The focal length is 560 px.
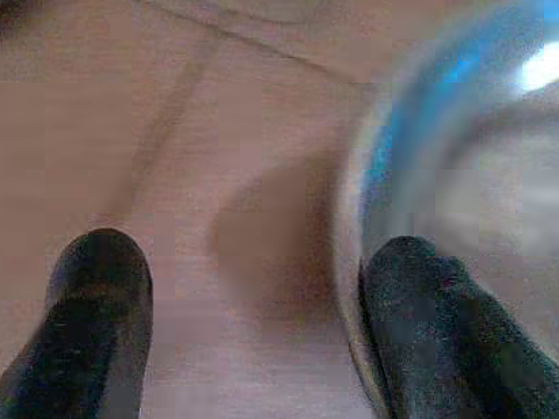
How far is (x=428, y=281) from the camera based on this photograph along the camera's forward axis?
0.276 ft

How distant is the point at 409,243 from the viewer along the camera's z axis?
9.6cm

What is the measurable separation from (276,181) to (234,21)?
0.06m

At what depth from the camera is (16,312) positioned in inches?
4.29

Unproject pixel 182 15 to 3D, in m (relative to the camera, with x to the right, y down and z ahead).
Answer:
(-0.030, -0.059, 0.168)

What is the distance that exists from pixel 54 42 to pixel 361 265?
10.4 centimetres

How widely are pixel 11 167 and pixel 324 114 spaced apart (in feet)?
0.28

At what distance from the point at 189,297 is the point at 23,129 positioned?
6.1 centimetres

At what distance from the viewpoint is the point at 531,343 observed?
7.1cm

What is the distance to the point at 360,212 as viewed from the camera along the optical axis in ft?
0.41

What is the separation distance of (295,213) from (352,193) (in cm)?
1.7

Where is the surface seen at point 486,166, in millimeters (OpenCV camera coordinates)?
(53, -11, 148)

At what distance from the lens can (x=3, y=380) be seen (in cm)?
6.3

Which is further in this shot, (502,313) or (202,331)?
(202,331)

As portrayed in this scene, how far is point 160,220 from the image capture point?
13.0cm

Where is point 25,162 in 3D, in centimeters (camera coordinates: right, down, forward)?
(-6.2, -1.2, 12.8)

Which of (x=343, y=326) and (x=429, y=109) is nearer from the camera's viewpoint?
(x=343, y=326)

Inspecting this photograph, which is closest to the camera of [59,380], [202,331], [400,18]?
[59,380]

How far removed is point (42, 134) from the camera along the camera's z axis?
0.438 feet

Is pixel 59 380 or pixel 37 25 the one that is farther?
pixel 37 25

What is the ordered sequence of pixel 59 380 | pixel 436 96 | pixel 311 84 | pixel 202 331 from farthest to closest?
pixel 311 84 → pixel 436 96 → pixel 202 331 → pixel 59 380

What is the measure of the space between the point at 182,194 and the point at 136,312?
0.05m

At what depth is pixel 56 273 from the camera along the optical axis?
0.10m
